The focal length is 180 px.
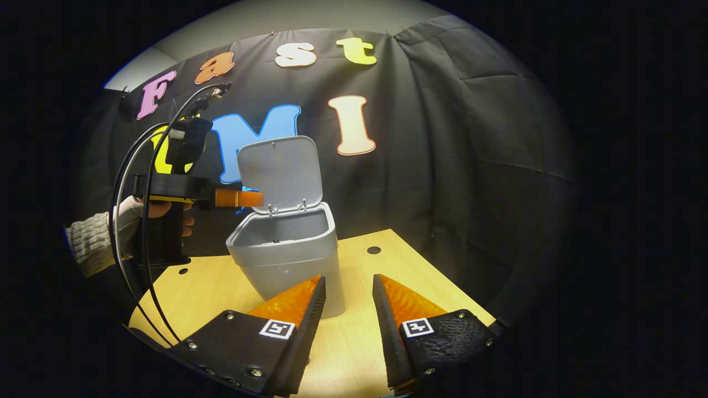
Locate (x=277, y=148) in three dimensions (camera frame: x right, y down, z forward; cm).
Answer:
(-16.4, -14.3, 36.4)

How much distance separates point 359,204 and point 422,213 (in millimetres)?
334

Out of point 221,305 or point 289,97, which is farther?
point 289,97

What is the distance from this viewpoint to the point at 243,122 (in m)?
0.513

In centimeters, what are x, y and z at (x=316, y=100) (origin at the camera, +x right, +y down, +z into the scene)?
(-12.9, -45.5, 57.6)

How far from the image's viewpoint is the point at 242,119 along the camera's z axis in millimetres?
508

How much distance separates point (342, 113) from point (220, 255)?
0.878 meters

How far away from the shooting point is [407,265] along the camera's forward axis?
55.3 cm

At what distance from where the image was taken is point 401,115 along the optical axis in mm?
669

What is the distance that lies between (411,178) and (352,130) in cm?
36.0

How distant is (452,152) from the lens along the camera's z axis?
0.635 m

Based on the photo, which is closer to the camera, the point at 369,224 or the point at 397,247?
the point at 397,247

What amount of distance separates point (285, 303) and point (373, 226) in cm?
73.0

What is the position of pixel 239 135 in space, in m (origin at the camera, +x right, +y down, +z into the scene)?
(-0.409, -0.287, 0.523)

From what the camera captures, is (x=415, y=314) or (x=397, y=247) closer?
(x=415, y=314)

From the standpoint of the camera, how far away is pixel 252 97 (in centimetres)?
49.3

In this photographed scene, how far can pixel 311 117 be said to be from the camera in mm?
591

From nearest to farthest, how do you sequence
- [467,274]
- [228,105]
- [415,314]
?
[415,314] < [228,105] < [467,274]

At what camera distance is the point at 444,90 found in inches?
21.09

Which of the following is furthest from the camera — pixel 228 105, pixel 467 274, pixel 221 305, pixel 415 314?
pixel 467 274

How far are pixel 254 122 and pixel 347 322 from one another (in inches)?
30.62

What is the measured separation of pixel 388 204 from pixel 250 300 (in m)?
0.697

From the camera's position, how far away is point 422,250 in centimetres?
90.6
